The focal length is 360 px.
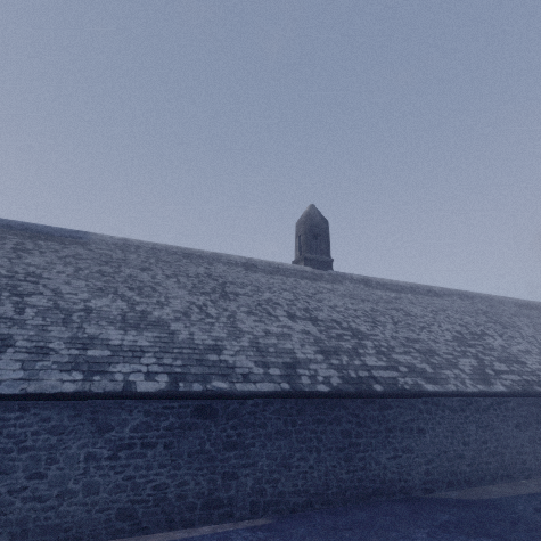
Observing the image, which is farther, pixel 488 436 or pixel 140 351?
pixel 488 436

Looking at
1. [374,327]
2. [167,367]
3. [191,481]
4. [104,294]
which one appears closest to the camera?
[191,481]

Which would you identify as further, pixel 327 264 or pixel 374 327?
pixel 327 264

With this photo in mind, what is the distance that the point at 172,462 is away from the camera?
859cm

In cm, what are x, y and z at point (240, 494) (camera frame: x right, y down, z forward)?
(-71, 543, 901)

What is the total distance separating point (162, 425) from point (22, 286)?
19.9 feet

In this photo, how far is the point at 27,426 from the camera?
25.3ft

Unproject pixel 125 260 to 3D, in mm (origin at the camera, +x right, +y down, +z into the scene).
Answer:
(-5647, -392, 14292)

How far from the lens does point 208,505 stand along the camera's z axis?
866cm

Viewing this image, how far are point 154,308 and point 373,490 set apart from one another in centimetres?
838

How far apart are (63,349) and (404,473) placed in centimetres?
1016

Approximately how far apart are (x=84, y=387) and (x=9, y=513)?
8.10 feet

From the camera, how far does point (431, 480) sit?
11315mm

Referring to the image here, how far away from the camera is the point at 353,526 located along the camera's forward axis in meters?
8.51

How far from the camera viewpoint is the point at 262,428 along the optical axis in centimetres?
965

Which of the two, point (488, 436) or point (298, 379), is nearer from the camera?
point (298, 379)

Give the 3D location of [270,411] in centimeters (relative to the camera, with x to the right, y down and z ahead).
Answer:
(0, 378, 986)

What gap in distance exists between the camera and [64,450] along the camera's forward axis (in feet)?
25.7

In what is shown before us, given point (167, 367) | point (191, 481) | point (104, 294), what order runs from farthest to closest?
1. point (104, 294)
2. point (167, 367)
3. point (191, 481)

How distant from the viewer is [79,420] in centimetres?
809

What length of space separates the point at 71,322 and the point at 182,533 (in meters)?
5.84

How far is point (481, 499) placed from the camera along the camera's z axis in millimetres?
10611

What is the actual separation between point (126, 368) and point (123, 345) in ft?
2.89
